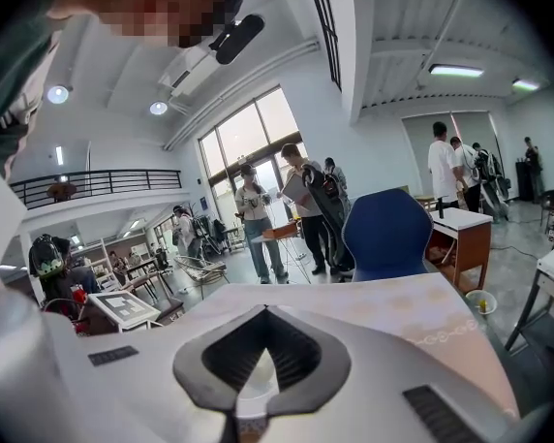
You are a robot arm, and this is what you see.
### What is the Euclidean distance between the spot at pixel (383,235) and the spot at pixel (260,174)? [m] Round it.
Roughly 3.8 meters.

### Find the depth of the spot at pixel (260,174). [m] Round it.
Roughly 4.0 meters.

### What's the distance to the spot at pixel (348,138) from the camera position? [m] Round it.
Roughly 2.8 meters.

### Is the distance from the camera to the spot at pixel (376,158) greater than the distance to the spot at pixel (250,202)? (yes/no)
Yes.

### Where along the depth axis is the spot at pixel (176,125), counting from the camera? [m] Round it.
Roughly 4.2 meters.

